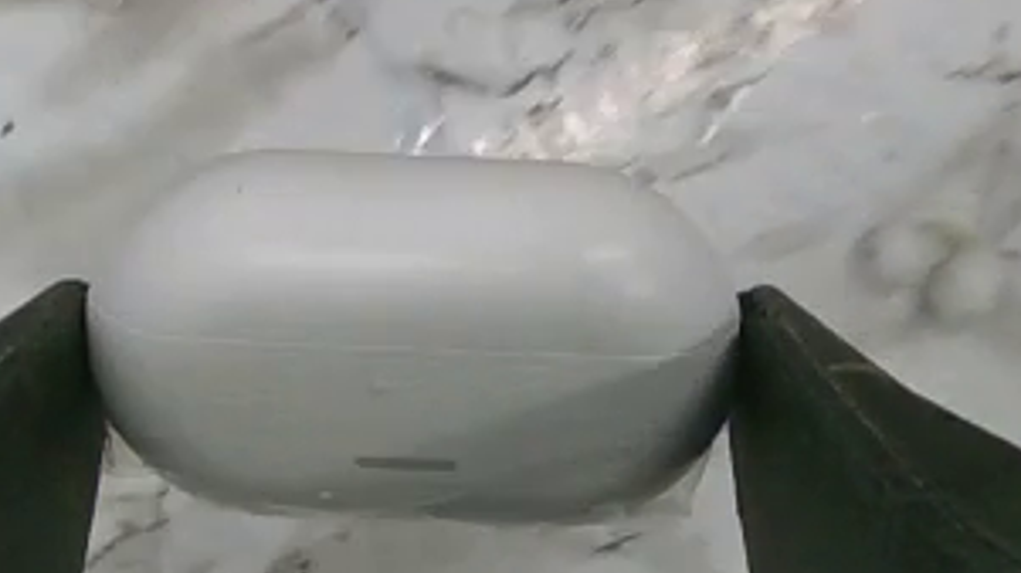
The white charging case at (x=327, y=333) measures 3.6 cm across.
The true length of the white charging case at (x=327, y=333), not its pixel size, is 6.3 cm.
The z-distance from the camera to the white charging case at (x=327, y=333) is 12.7 cm.
